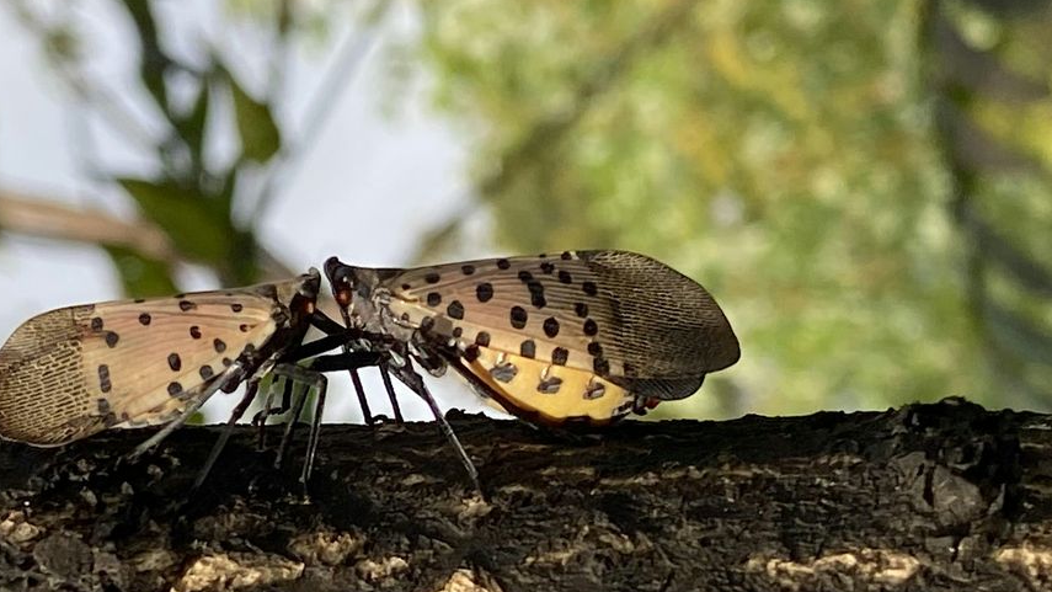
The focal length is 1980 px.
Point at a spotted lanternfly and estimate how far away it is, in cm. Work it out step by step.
Pixel: (544, 330)
Edge pixels: (337, 304), (740, 351)
Size in the image = √((740 - 337)² + (351 - 304)²) = 406 px
Real size ≈ 2.5 cm
Distance = focal length · real size / size in the image = 1980 · 2.5 / 406 = 12.2 cm
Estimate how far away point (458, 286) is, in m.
0.125
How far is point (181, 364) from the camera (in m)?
0.121
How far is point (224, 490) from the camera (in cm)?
10.6
